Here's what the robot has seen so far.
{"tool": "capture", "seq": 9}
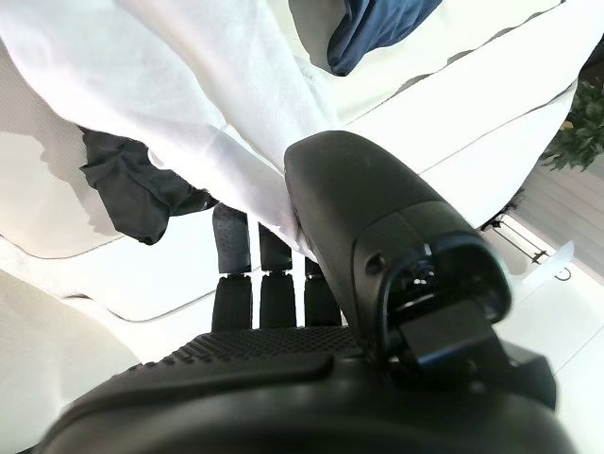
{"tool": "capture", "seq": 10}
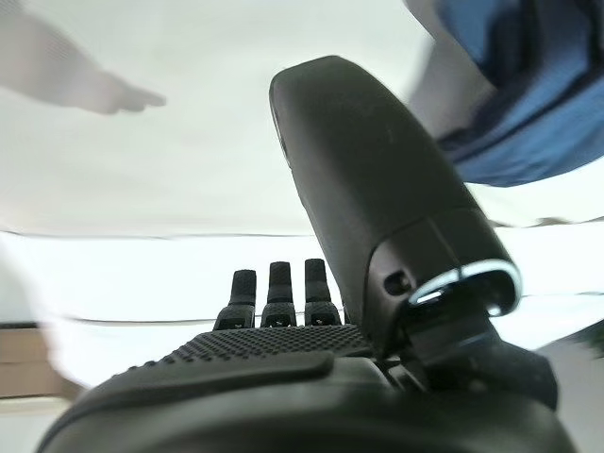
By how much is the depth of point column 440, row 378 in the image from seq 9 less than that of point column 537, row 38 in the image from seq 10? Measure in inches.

7.6 inches

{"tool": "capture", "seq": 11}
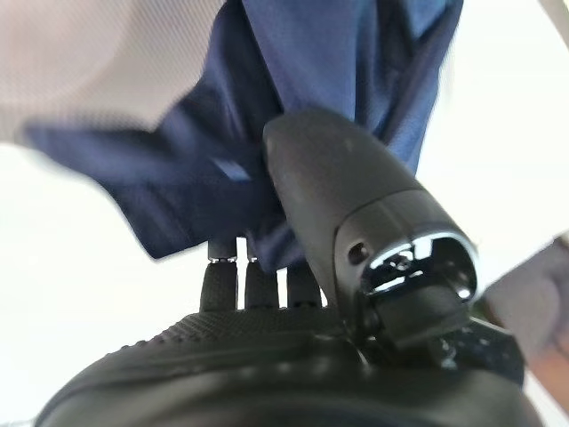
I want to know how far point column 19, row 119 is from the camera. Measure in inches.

7.0 inches

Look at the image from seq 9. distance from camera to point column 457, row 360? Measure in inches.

1.8 inches

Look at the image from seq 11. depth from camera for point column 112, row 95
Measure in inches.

7.5 inches

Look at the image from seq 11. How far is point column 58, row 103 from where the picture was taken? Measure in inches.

7.1 inches

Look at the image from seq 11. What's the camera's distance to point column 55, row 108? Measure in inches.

7.1 inches

